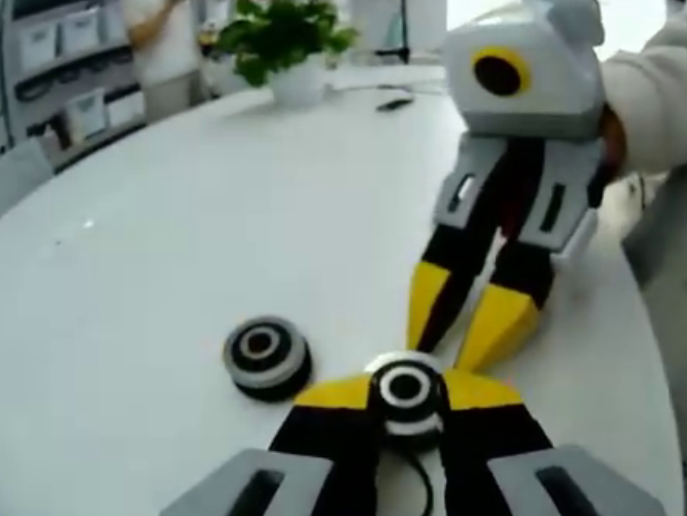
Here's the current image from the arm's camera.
> How far is the wheel seen at (408, 390) from pixel (659, 286) in cm?
Roughly 21.3 cm.
> Give me the depth of the wheel seen at (408, 390). (in cm)
Roughly 12.7 cm.
> 20 cm — is pixel (420, 410) closer than that to the camera? (yes/no)
Yes.
> Assess if pixel (227, 14) is at a larger distance from the camera than pixel (295, 5). (yes/no)
Yes.
> How far is pixel (346, 362) to pixel (295, 5) in cm?
Roughly 77.0 cm.
> Depth to pixel (659, 286), please. (in cm)
Roughly 16.1 cm.
> Can you measure pixel (309, 240) to pixel (227, 14) in cm?
Roughly 288.3 cm.
> Find the depth of pixel (346, 362). (in cm)
Roughly 16.0 cm.
